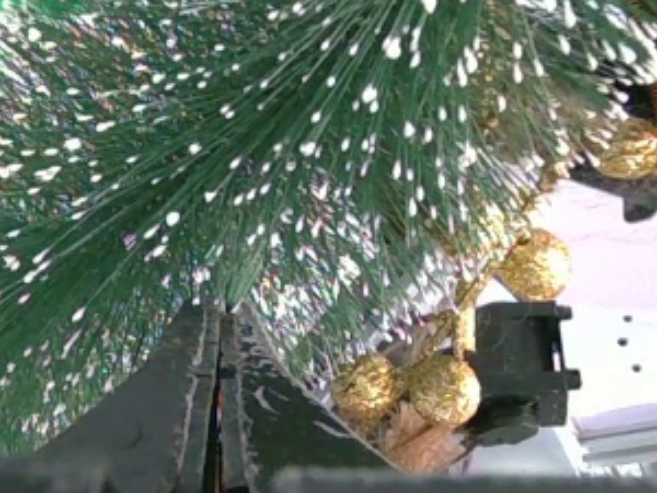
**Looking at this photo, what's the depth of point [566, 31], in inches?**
about 6.3 in

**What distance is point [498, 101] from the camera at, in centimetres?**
about 16.5 cm

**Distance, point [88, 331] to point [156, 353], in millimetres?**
about 72 mm

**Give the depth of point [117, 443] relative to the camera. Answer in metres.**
about 0.083 m

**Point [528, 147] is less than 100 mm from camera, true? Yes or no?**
no

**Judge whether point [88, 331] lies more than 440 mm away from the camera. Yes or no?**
no

